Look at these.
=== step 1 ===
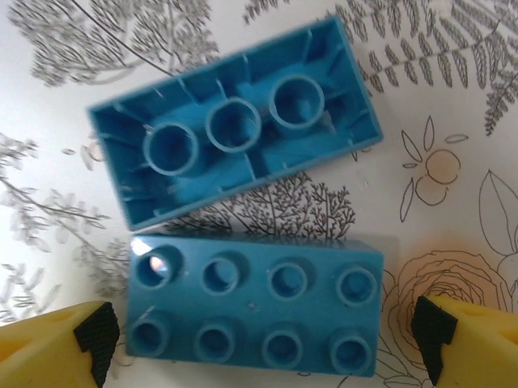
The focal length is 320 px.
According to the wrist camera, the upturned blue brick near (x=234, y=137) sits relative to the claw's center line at five centimetres up.
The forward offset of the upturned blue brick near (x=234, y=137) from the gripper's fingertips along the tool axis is two centimetres.
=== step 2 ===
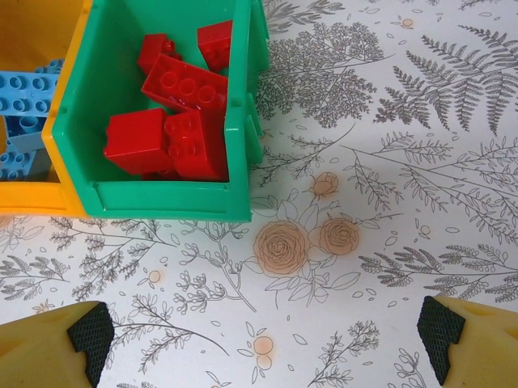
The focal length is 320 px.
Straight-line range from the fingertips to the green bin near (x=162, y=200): fourteen centimetres.
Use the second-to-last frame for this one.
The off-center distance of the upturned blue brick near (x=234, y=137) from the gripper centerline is one centimetre left.
